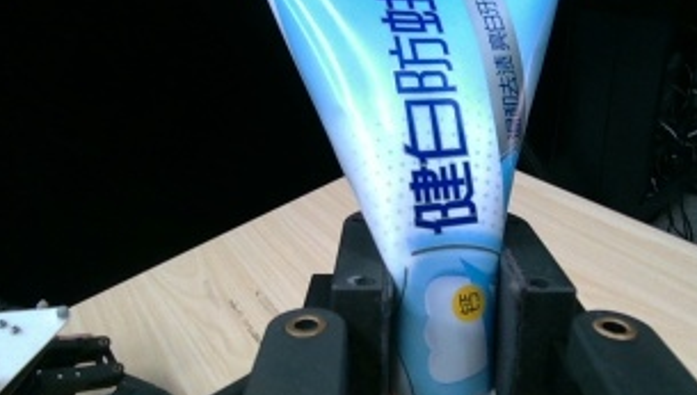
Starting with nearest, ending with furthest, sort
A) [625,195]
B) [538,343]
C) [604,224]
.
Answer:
[538,343]
[604,224]
[625,195]

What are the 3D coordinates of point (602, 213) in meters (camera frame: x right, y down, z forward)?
(0.243, 0.015, 0.459)

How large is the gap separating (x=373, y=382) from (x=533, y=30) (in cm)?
6.4

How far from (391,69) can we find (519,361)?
5.0cm

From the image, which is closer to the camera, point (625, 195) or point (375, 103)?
point (375, 103)

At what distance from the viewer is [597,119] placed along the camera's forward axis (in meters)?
1.272

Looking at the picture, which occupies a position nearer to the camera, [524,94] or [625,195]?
[524,94]

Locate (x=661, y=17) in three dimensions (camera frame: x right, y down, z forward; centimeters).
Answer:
(68.6, -39.7, 104.6)

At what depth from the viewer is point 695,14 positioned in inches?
51.50

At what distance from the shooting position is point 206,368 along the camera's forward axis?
0.395 meters

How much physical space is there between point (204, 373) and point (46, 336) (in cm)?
13.7

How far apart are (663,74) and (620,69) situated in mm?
97

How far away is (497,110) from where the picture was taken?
81mm

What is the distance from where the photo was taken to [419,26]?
0.269ft

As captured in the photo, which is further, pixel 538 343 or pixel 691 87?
pixel 691 87

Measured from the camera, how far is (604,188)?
133.8 centimetres

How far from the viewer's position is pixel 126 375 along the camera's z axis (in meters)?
0.356

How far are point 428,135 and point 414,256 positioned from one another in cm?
2.0

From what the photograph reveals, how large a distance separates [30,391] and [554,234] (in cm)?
41.6

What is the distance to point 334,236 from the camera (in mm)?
510

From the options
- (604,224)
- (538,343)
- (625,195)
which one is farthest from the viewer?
(625,195)

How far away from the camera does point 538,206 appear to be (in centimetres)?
48.7

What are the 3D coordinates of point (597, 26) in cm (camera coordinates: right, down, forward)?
(60.4, -41.6, 116.9)
